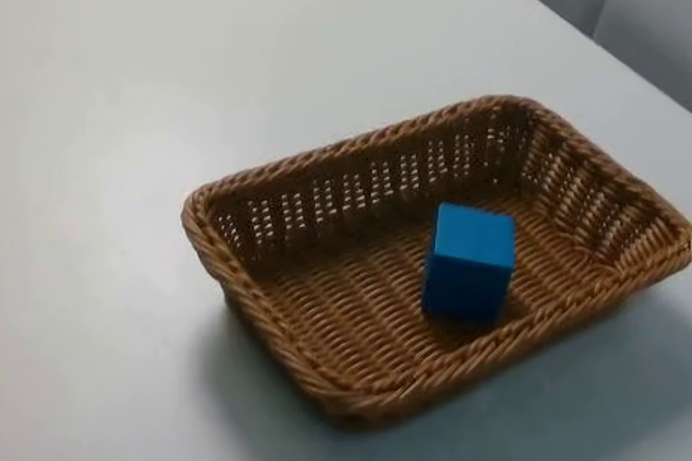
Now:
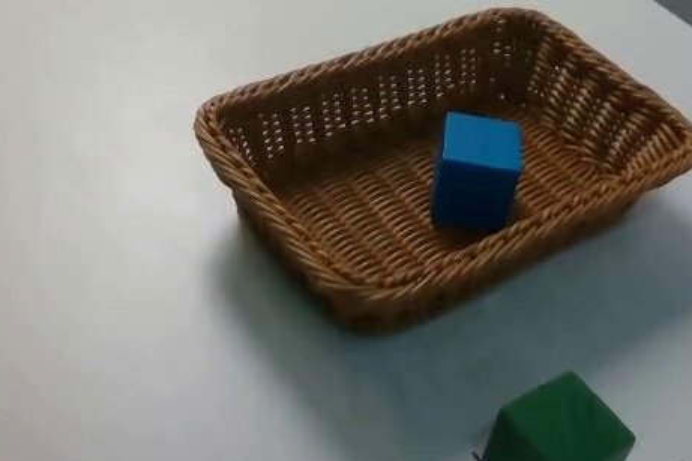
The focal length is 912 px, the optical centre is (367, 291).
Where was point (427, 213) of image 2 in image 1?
[418, 303]
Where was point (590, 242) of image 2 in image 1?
[583, 335]
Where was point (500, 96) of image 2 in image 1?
[494, 181]
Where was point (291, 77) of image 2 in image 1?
[283, 165]
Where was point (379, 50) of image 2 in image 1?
[372, 137]
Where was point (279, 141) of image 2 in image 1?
[269, 227]
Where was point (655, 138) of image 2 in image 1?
[649, 232]
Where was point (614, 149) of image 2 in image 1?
[608, 240]
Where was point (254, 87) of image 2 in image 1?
[244, 176]
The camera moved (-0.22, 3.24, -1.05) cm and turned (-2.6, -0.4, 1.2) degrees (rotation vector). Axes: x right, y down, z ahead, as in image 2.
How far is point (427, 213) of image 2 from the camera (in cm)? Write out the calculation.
Same point in image 1: (418, 303)
Lens distortion: small
Without the rotation = (418, 303) rotated by (2.6, 0.4, -1.2) degrees = (424, 260)
Disparity in y = 260 − 213 = 47 px
Pixels from centre = 260 − 291 = -31 px
Depth = (focal length × move down − pixels from centre × move ahead) / disparity = (912 × 3.24 − (-31) × (-1.05)) / 47 = (2954.88 − 32.55) / 47 = 2922.33 / 47 = 62.2 cm
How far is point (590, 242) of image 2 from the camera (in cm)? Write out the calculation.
Same point in image 1: (583, 335)
Lens distortion: small
Without the rotation = (583, 335) rotated by (2.6, 0.4, -1.2) degrees = (590, 289)
Disparity in y = 289 − 242 = 47 px
Pixels from centre = 289 − 291 = -2 px
Depth = (focal length × move down − pixels from centre × move ahead) / disparity = (912 × 3.24 − (-2) × (-1.05)) / 47 = (2954.88 − 2.1) / 47 = 2952.78 / 47 = 62.8 cm
